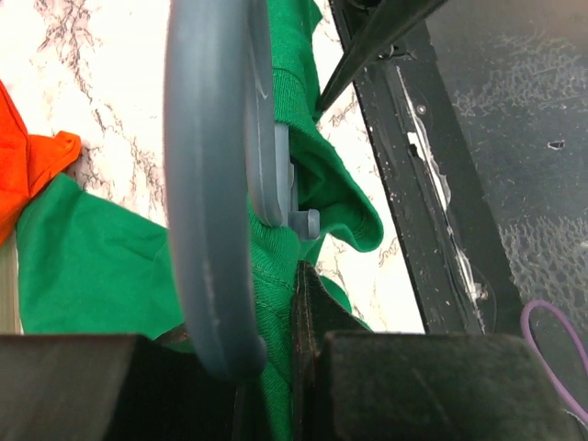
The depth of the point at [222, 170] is 0.043 metres.
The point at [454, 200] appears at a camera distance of 0.439 metres.
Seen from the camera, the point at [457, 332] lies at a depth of 0.400 metres.
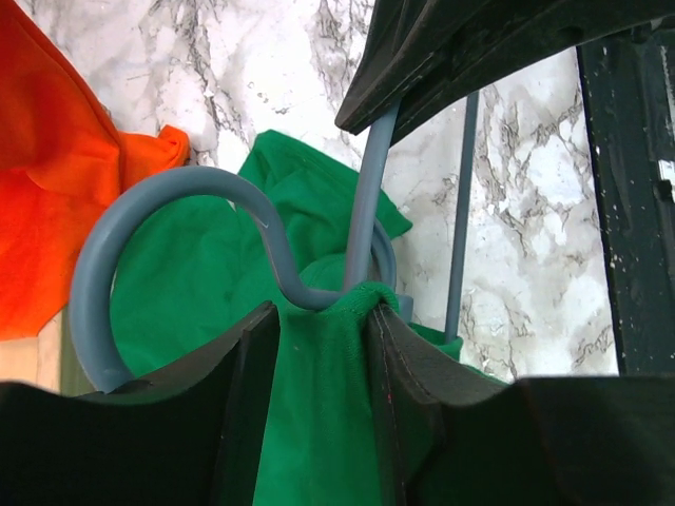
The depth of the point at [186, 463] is 0.061 metres.
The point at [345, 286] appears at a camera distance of 0.142 metres.
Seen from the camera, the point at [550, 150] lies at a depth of 0.331 metres.
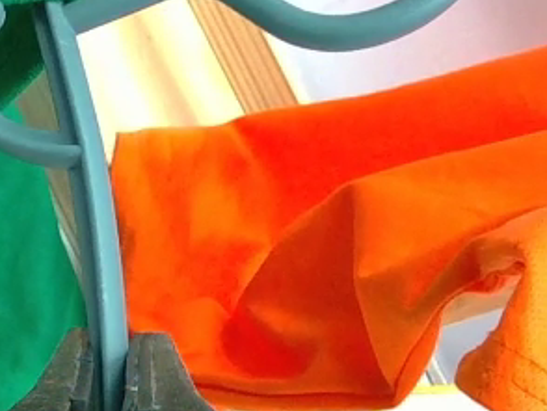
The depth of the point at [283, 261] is 0.318 metres.
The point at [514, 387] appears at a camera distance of 0.161 metres.
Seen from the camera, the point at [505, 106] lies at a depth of 0.403 metres.
